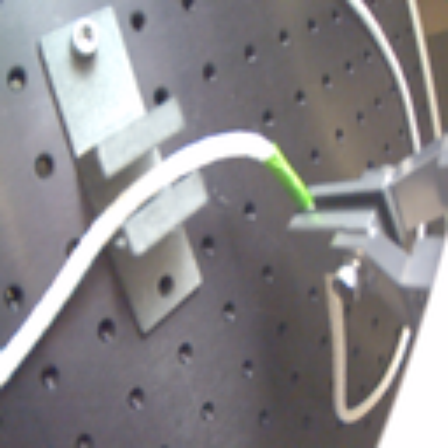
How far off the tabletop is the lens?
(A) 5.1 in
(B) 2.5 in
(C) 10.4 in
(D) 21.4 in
(A)
